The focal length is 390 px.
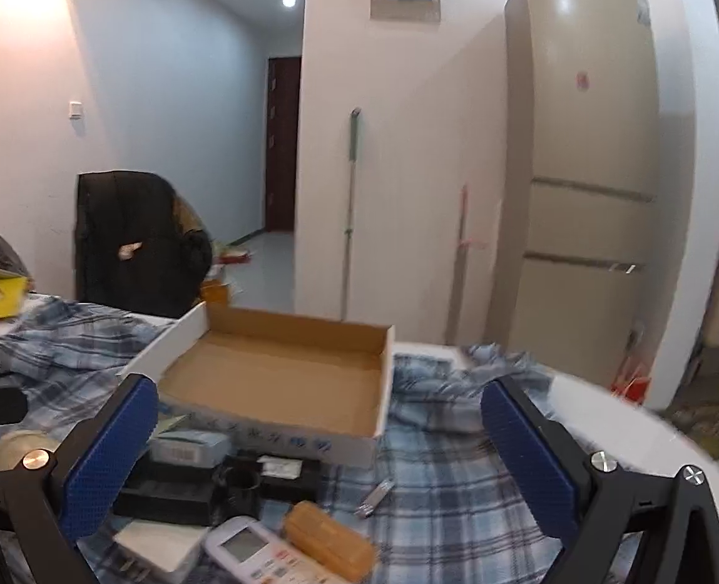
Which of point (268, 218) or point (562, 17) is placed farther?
point (268, 218)

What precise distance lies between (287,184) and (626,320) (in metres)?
3.952

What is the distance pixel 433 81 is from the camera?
1.507m

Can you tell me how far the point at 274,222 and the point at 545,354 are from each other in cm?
385.6

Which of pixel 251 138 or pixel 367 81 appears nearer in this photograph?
pixel 367 81

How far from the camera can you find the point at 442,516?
0.820ft

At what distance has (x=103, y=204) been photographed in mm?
1301

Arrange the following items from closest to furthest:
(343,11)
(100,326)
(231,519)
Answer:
1. (231,519)
2. (100,326)
3. (343,11)

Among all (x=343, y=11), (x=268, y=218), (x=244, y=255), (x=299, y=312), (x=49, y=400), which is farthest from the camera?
(x=268, y=218)

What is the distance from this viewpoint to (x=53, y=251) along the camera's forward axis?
1580 millimetres

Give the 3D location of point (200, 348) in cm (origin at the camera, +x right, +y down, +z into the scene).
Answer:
(-19.2, 7.1, 43.8)

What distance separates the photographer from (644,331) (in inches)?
54.19

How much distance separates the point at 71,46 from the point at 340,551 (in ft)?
7.953

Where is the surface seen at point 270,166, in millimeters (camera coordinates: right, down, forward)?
(-1063, -1507, 4375)

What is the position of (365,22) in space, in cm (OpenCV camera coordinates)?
(6.2, -123.1, 145.5)

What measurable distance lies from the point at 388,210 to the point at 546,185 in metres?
0.765

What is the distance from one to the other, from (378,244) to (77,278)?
1393 millimetres

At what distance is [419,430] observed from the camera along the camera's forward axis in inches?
13.77

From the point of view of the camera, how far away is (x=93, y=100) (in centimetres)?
163.7

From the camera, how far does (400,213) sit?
1714 millimetres

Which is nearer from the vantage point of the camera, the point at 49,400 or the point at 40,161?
the point at 49,400

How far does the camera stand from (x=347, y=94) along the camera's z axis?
1584 mm

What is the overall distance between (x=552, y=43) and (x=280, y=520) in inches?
55.23
